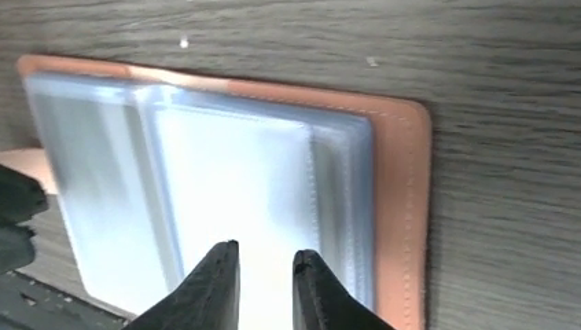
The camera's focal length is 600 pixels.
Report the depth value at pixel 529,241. Around 5.3in.
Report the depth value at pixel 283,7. Around 5.8in.
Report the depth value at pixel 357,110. Around 5.7in.
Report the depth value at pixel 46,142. Around 8.8in.
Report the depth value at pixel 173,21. Around 6.8in.
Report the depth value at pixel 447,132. Around 5.3in.
